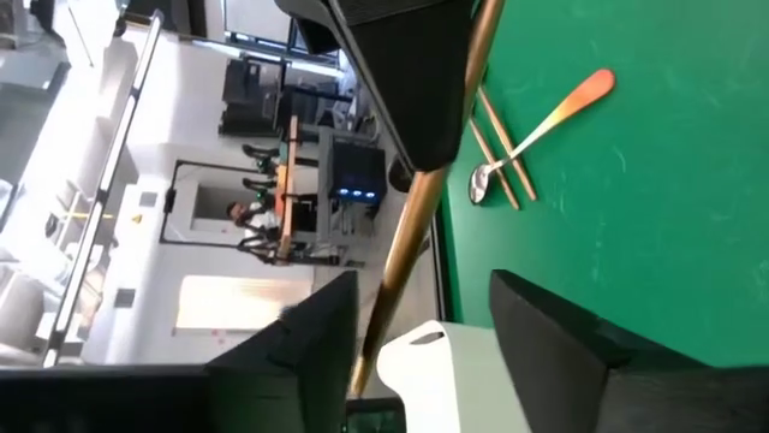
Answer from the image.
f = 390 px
What's the remaining forward stroke to the spoon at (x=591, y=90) in cm? Use a full sentence.
Along the gripper's pointing direction, the spoon lies ahead of the fingertips by 16.6 cm.
How much should the claw move across and up or down to aim at the spoon in cm? Use a full sentence.
The gripper is lined up with the spoon once it moves 12.0 cm to the right and 4.9 cm up.
